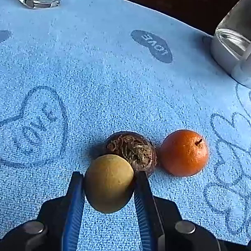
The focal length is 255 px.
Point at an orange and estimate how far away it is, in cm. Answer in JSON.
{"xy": [184, 153], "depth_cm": 18.6}
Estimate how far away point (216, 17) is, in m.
1.659
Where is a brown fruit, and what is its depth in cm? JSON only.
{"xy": [132, 151], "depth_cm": 17.6}
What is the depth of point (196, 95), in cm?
29.5
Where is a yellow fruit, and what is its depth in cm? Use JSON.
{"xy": [110, 183], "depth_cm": 11.1}
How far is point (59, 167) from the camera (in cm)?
17.2
